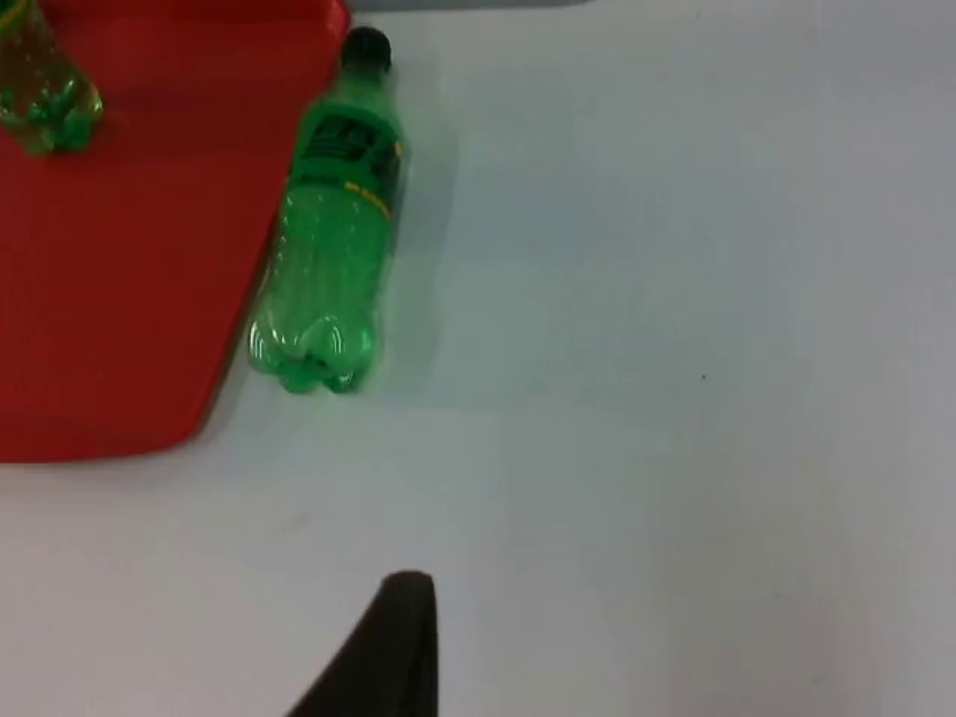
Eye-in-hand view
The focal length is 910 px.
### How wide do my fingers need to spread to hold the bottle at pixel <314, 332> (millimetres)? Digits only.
58

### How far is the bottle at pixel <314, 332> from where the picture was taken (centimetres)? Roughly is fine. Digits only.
45

